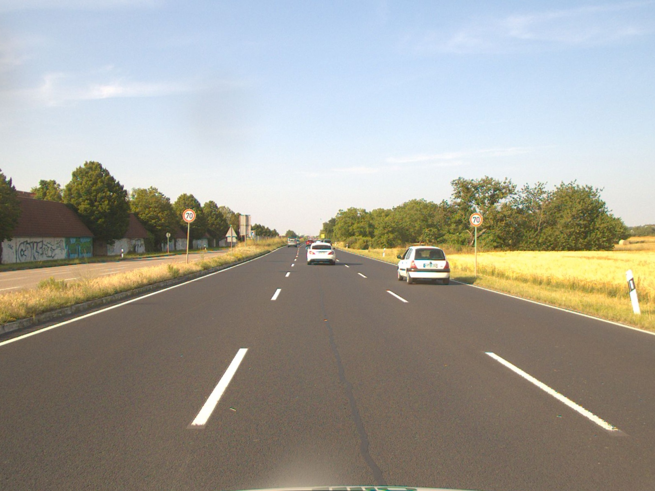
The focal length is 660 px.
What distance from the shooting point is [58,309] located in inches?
528

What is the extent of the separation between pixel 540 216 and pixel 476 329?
6360 centimetres

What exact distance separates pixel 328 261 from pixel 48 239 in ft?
135

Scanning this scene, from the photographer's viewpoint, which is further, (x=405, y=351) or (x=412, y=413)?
(x=405, y=351)

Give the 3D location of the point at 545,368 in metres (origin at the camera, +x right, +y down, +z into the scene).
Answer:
(2.73, 1.47, 8.30)

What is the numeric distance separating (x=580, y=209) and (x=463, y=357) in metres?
67.1

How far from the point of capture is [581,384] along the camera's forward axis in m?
7.46

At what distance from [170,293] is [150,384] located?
39.5 ft

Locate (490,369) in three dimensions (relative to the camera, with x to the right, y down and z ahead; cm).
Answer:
(200, 145, 812)

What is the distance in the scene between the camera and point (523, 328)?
1222 centimetres

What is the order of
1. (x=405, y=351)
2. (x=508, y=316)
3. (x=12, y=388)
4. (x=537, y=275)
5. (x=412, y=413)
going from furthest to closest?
1. (x=537, y=275)
2. (x=508, y=316)
3. (x=405, y=351)
4. (x=12, y=388)
5. (x=412, y=413)

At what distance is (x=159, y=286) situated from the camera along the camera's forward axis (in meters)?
21.6

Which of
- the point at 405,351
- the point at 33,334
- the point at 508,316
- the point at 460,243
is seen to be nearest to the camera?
the point at 405,351

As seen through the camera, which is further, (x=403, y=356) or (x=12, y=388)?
(x=403, y=356)

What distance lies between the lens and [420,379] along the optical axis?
752 centimetres

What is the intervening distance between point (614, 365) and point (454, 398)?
305cm

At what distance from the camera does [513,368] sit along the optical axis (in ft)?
26.5

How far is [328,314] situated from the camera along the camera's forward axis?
46.1 ft

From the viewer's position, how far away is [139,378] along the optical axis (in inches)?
294

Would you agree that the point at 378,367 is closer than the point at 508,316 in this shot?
Yes

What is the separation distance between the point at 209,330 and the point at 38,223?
6547 cm

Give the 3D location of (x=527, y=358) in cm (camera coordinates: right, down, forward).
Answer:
(271, 146, 898)

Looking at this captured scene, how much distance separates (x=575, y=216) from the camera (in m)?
71.1
